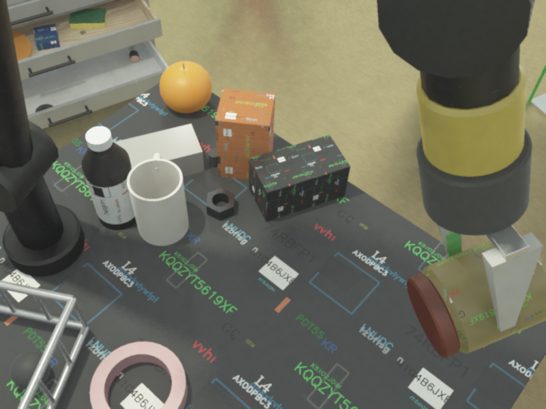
Input: The nut seen at (218,198) is how far from the camera in metres? Return JSON.
Output: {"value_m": 0.879}
Input: whats closer to the camera point (42,220) or the cylinder seen at (213,157)
Return JSON.
Output: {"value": "point (42,220)"}
Input: Tell me the distance between the camera and the jar seen at (467,303). Answer in metres. Return JSON.
Output: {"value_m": 0.512}
